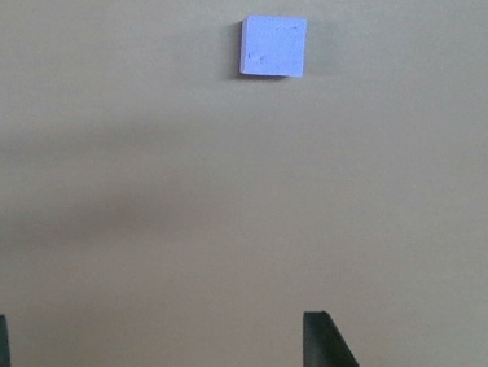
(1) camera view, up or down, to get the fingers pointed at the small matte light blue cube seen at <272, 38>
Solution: up
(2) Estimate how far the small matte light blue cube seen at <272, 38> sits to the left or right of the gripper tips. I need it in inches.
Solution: 3.8 to the right
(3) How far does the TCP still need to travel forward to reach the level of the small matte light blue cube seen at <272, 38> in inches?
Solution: 14.2
